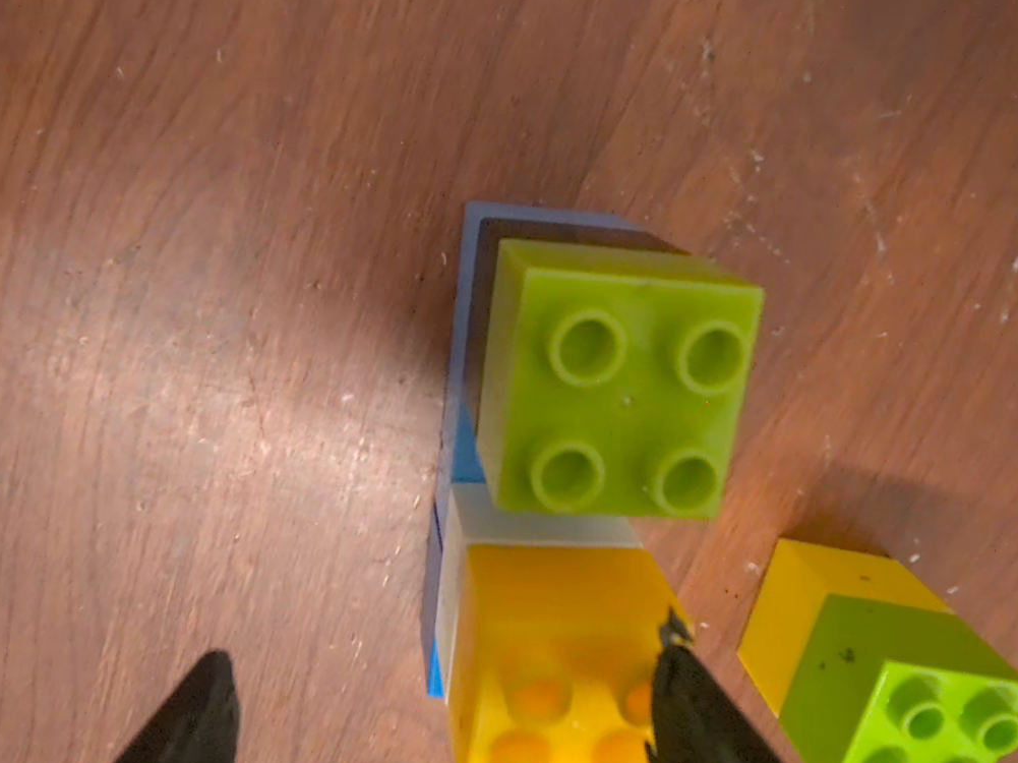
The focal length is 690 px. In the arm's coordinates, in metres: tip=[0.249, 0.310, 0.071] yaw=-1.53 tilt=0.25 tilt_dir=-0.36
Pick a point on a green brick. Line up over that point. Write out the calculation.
Green brick: at (905, 701)
Going straight down, the gripper lands at: (459, 643)
Gap right in the picture: about 0.084 m
Gap up in the picture: about -0.024 m
Picture right, in the arm's axes = (cos(yaw), sin(yaw)) = (cos(-1.53), sin(-1.53)) = (0.041, -0.999)
Picture up, in the arm's axes = (-sin(yaw), cos(yaw)) = (0.999, 0.041)
Move = gap right * picture right + gap up * picture up = 0.084 * (0.041, -0.999) + (-0.024) * (0.999, 0.041) = (-0.021, -0.085) m
New position = tip + move = (0.249, 0.310) + (-0.021, -0.085) = (0.228, 0.225) m
Distance to move = sqrt((-0.021)^2 + (-0.085)^2) = 0.088 m
Lined up before the move (within 0.02 m)? 0.088 >= 0.02, so no
